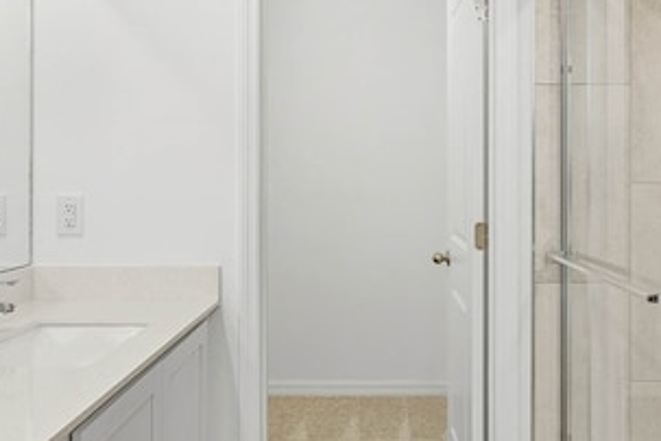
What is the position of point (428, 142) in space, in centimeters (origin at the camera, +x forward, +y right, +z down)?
(438, 56, -45)

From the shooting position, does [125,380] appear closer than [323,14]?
Yes

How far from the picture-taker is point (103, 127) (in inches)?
93.8

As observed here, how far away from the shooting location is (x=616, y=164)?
6.01ft

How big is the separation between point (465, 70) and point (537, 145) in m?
0.54

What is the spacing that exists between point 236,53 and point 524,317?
1179 millimetres

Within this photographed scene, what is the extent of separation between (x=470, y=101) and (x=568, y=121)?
48 centimetres

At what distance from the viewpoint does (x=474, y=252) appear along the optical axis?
2.47m

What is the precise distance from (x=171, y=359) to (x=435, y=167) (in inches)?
107

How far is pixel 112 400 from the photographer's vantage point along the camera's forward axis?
1507mm

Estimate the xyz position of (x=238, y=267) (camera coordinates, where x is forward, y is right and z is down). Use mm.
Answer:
(2368, -276, 139)

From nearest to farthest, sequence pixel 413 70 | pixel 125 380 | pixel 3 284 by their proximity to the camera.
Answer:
pixel 125 380
pixel 3 284
pixel 413 70

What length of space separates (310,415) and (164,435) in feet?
7.59

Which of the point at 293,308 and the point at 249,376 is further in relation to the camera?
the point at 293,308

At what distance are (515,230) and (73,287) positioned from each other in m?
1.36

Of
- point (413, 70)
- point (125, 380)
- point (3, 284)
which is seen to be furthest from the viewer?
point (413, 70)

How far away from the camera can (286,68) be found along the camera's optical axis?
4.40 metres

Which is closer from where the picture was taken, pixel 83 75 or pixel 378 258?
pixel 83 75

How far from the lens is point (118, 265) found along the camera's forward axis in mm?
2400

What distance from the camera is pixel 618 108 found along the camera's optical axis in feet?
5.95

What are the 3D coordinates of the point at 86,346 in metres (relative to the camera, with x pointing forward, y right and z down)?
(2.06, -0.64, 0.32)

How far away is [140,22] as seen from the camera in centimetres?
235

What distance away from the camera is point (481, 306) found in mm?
2433
